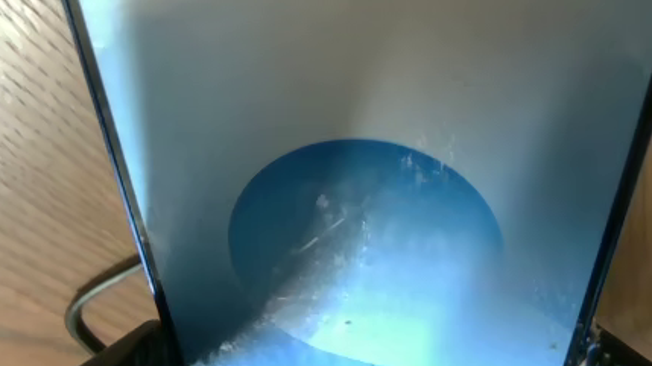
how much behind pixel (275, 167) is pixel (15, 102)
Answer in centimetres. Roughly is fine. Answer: 8 centimetres
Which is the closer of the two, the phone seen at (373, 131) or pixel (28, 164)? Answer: the phone seen at (373, 131)
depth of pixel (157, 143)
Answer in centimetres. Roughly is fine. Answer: 7 centimetres
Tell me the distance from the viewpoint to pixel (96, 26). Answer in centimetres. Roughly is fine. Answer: 6 centimetres
